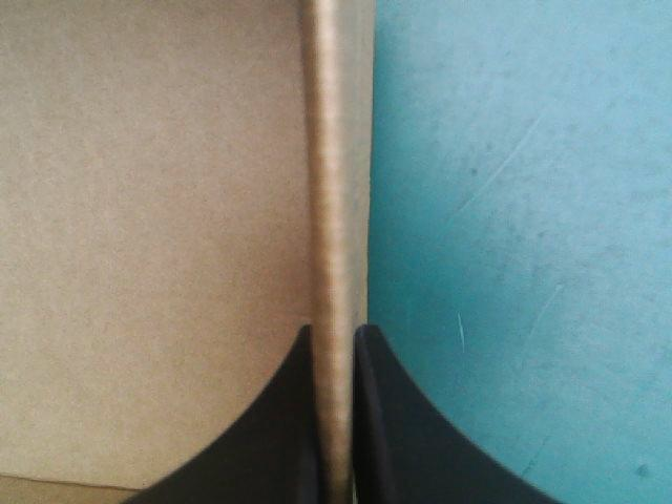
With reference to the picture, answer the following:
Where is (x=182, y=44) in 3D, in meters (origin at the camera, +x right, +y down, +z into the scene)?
(-0.047, -0.057, 0.162)

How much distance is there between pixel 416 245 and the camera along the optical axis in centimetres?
18.7

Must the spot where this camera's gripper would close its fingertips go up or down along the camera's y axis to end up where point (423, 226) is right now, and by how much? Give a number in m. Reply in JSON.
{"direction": "up", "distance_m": 0.033}

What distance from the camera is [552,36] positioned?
0.172m

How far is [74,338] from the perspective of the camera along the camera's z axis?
183mm

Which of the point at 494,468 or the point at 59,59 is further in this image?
the point at 59,59

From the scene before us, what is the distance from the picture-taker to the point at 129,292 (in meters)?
0.177

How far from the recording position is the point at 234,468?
0.066 metres

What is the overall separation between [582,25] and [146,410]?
195 mm

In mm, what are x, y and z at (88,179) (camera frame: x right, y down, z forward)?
(-81, -16, 173)

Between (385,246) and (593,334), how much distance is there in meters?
0.077

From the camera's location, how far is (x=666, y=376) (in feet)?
0.577

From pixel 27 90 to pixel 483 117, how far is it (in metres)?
0.152

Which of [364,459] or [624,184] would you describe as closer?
[364,459]

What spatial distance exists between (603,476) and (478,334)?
0.211 feet

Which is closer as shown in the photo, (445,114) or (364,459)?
(364,459)

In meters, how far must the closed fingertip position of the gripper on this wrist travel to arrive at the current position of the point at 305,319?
0.043

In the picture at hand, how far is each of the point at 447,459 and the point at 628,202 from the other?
0.137 m

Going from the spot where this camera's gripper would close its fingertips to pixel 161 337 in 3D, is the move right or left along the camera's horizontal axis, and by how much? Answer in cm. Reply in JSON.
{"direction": "left", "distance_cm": 6.0}

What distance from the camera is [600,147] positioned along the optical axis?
173 millimetres

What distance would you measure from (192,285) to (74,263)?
0.043 m

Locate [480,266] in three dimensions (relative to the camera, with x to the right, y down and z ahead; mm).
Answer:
(51, 14, 184)

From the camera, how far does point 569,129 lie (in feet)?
0.571

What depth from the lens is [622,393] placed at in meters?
0.179

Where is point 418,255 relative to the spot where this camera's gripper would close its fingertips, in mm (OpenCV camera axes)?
(29, -22, 65)
